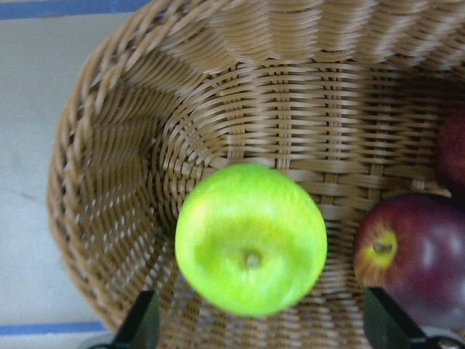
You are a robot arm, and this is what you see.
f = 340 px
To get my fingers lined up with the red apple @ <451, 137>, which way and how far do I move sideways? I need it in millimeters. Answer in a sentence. The left/right gap between the gripper fingers and the red apple @ <451, 137> measures 114 mm right.
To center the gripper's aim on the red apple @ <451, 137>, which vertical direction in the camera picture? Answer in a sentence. The gripper, to aim squarely at the red apple @ <451, 137>, must move in the image up.
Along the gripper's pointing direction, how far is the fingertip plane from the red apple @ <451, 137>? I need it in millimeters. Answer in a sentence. For the fingertips to be even with the red apple @ <451, 137>, the arm must advance 42 mm.
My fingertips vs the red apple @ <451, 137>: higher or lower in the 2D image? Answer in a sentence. In the 2D image, the fingertips appear lower than the red apple @ <451, 137>.
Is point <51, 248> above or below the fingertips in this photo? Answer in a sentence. Point <51, 248> appears above the fingertips in the photo.
